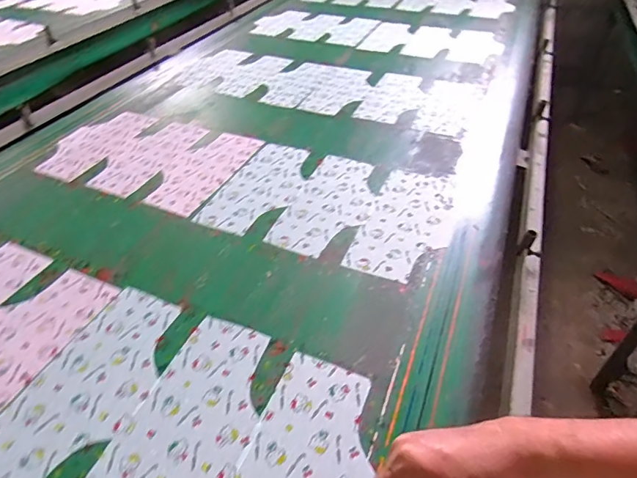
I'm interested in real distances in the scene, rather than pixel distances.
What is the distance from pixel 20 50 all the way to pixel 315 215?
1752 mm

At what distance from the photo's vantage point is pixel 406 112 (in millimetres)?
1249

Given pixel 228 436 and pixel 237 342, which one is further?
pixel 237 342

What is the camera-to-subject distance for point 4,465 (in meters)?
0.54

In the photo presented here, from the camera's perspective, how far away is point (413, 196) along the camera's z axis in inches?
36.78

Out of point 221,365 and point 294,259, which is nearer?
point 221,365

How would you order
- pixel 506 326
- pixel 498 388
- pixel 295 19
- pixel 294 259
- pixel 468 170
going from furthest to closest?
pixel 295 19
pixel 468 170
pixel 294 259
pixel 506 326
pixel 498 388

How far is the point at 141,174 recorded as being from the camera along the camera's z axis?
1021 mm

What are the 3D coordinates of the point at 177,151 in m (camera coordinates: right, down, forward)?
(-0.364, -0.226, 1.099)

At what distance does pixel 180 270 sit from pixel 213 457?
1.125 feet

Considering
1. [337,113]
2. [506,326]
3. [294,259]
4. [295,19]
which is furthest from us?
[295,19]

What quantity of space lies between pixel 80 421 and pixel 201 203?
0.48 m

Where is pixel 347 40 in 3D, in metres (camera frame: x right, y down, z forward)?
(0.119, -0.821, 1.774)

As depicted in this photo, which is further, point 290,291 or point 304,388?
point 290,291

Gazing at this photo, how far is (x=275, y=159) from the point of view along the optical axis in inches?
41.67

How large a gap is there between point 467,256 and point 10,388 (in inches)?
29.97

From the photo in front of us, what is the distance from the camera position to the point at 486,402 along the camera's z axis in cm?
59.4

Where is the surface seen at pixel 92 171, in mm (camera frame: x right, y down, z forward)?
(-550, -164, 1039)

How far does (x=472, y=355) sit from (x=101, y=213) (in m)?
0.78

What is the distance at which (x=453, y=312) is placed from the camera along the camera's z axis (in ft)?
2.30

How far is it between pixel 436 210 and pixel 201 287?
1.623 feet

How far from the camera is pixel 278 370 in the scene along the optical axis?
624 mm

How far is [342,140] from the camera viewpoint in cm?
115.4
